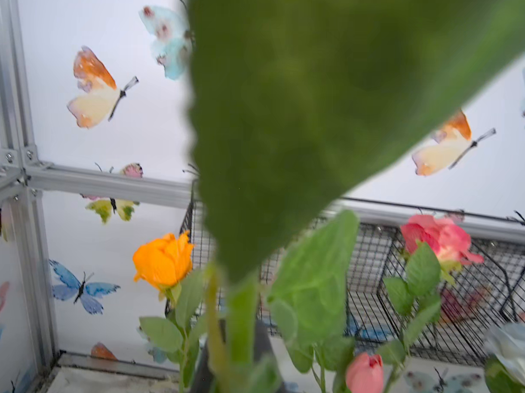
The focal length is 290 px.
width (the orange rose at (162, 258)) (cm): 6
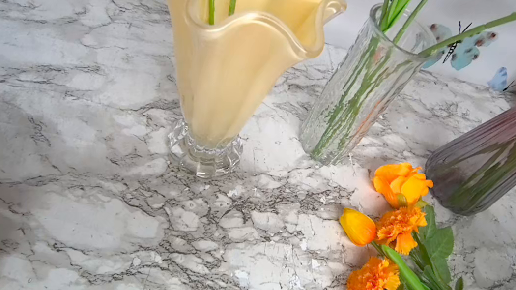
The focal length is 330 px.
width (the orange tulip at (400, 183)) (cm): 6
